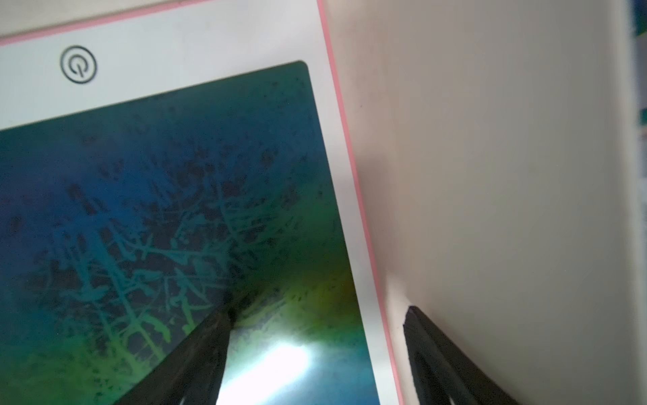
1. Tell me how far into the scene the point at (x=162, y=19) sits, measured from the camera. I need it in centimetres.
9.3
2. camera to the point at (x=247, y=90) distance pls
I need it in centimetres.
9.7
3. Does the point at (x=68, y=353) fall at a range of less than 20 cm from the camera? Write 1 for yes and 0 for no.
1
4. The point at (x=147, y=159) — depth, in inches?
3.8
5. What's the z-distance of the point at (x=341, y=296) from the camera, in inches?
4.2
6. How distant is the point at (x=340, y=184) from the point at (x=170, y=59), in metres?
0.086
